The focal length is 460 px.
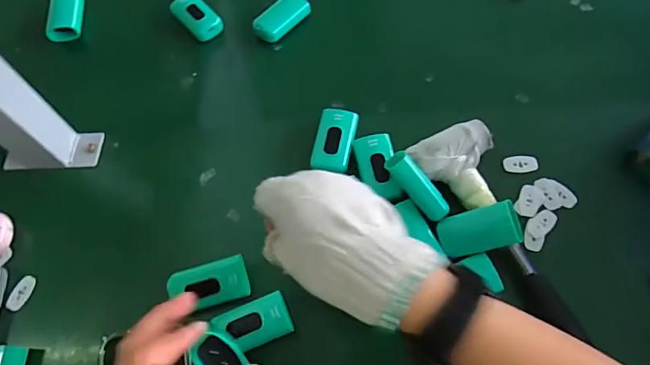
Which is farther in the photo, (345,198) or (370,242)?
(345,198)

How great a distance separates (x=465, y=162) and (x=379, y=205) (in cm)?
13.7

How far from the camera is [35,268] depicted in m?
0.456

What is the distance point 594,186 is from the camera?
43.1cm

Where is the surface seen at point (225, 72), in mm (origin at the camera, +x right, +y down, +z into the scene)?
(-219, -242, 1009)

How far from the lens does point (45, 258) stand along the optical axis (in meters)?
0.463

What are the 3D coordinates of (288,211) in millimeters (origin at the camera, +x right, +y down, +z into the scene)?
(-24, 19, 299)

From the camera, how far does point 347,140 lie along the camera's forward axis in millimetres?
445

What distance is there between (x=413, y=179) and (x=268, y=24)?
266 millimetres

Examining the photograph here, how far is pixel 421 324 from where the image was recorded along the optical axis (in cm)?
26.0

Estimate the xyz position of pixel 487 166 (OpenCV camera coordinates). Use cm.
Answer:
(15.8, -1.5, 44.3)

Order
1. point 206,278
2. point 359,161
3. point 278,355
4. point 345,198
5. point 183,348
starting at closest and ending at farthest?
point 183,348 < point 345,198 < point 206,278 < point 359,161 < point 278,355

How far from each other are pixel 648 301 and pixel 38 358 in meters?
0.536

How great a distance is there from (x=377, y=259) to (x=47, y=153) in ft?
1.176

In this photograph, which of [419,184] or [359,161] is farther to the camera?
[359,161]

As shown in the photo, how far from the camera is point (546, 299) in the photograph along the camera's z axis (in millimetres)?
380

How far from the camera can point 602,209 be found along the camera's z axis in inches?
16.48

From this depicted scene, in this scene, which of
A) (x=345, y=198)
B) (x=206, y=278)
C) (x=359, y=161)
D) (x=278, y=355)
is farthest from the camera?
(x=278, y=355)

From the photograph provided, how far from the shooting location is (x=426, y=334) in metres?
0.260

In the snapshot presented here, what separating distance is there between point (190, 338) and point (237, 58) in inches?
33.32

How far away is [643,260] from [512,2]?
0.321 m

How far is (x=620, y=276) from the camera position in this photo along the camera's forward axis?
40.2 centimetres

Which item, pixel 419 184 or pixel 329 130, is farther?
pixel 329 130
